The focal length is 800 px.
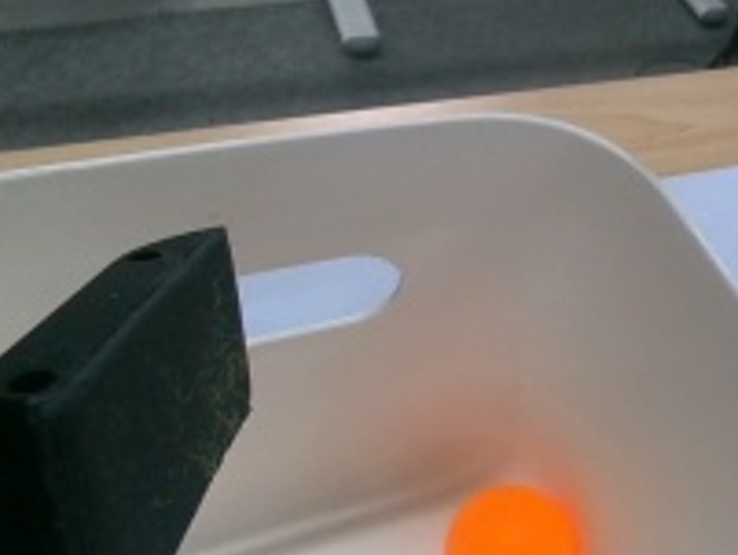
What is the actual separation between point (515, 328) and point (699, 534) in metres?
0.075

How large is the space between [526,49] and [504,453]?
4.925ft

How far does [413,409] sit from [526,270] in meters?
0.065

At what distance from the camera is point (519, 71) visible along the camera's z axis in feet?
5.217

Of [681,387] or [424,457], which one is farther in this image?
[424,457]

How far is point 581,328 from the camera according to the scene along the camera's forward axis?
7.78 inches

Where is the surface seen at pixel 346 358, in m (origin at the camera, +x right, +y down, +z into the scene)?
(-0.005, 0.022, 0.221)

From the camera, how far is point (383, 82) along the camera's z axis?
1.544 metres

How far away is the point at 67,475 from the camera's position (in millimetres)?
71

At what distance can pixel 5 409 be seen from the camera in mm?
69

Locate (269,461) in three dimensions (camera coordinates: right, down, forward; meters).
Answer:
(-0.029, 0.055, 0.242)

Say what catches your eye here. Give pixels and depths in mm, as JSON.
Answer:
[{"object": "slot handle", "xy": [317, 295], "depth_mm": 328}]

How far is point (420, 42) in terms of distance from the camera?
5.352 ft

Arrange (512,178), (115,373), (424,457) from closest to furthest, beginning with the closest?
(115,373) < (512,178) < (424,457)

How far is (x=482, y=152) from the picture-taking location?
7.09 inches

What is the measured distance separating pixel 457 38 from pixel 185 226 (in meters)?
1.558

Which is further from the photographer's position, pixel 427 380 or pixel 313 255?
pixel 427 380

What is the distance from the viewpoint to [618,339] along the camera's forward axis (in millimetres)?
184
